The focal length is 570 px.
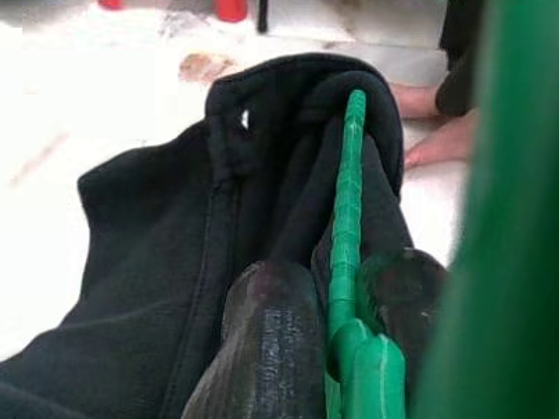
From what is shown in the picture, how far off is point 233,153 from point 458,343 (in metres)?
0.125

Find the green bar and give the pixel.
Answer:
[346, 235]

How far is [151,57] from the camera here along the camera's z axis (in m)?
1.228

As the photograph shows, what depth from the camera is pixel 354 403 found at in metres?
0.064

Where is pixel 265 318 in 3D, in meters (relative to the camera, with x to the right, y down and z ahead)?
(-0.002, 0.014, 0.069)

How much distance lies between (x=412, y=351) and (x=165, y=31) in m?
1.294

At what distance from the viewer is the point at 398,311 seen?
73 mm

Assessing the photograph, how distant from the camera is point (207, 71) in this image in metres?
1.208

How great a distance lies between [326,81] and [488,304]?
4.95 inches

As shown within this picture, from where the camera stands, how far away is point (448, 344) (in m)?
0.064

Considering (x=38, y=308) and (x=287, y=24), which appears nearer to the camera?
(x=38, y=308)

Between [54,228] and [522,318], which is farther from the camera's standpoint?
[54,228]

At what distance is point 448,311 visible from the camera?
0.065 meters

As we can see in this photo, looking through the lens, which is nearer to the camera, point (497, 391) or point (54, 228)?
point (497, 391)

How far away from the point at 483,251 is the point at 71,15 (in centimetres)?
139.6

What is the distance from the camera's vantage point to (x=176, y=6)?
1.310m

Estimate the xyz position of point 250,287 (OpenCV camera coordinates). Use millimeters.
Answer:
(-4, 11, 79)

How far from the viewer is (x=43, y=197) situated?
3.437 ft
